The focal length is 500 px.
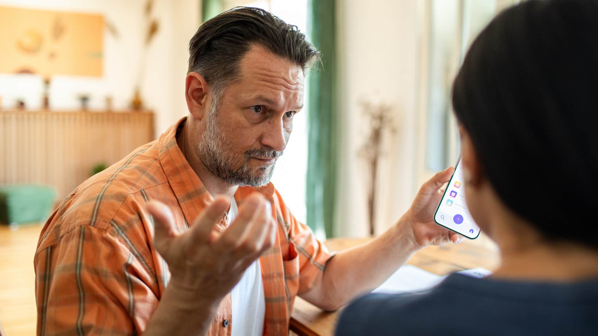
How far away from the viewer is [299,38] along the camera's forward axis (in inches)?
51.6

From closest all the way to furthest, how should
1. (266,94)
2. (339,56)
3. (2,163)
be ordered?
1. (266,94)
2. (339,56)
3. (2,163)

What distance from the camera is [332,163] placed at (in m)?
3.92

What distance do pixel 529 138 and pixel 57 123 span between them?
6.54 m

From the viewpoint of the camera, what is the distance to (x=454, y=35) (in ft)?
9.55

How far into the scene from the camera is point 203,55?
1.30 meters

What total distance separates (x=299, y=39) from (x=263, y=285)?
2.10ft

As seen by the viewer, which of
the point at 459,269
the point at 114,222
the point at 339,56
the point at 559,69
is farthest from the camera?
the point at 339,56

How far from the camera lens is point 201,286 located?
0.72 metres

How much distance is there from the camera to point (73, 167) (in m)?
6.32

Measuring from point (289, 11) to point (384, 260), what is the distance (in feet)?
12.4

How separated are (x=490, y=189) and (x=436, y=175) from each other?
0.72 m

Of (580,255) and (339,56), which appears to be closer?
(580,255)

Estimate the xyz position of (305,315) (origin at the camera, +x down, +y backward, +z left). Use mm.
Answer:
(368, -1255, -15)

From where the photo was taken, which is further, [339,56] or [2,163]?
[2,163]

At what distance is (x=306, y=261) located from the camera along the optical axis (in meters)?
1.36

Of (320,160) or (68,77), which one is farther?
(68,77)

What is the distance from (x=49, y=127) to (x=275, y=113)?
567 cm

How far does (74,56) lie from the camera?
21.0 ft

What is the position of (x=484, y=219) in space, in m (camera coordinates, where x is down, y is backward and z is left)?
(0.05, -0.52, -0.19)

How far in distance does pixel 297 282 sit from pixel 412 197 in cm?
211

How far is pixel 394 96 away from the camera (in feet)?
11.2

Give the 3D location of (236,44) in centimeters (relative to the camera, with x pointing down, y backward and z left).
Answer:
(-31, -126, 16)
